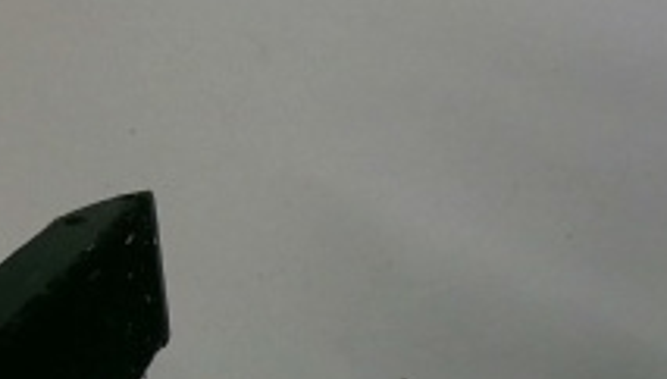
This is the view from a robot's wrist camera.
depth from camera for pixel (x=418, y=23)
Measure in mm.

177 mm

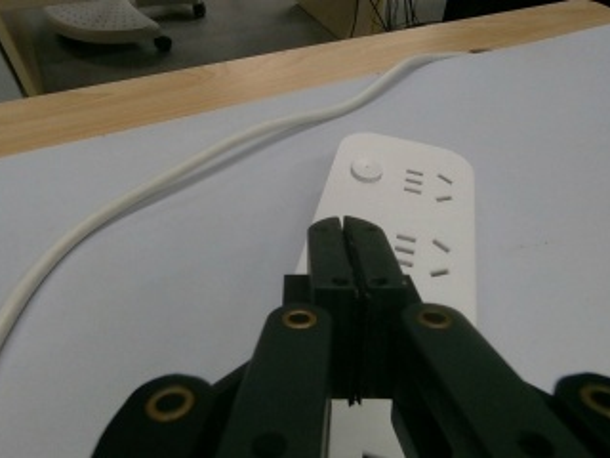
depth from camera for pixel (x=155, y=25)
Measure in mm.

1504 mm

